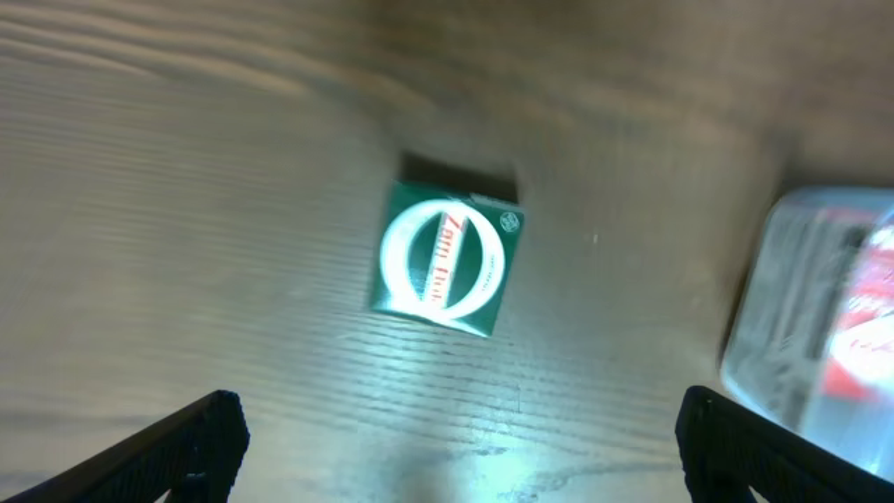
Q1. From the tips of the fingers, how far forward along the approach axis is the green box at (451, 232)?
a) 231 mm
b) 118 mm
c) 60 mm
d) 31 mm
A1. b) 118 mm

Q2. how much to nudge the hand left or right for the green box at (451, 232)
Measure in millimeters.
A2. 1 mm to the right

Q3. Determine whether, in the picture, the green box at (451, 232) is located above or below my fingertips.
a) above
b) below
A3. a) above

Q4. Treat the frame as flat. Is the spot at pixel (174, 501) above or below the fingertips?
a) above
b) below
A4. b) below

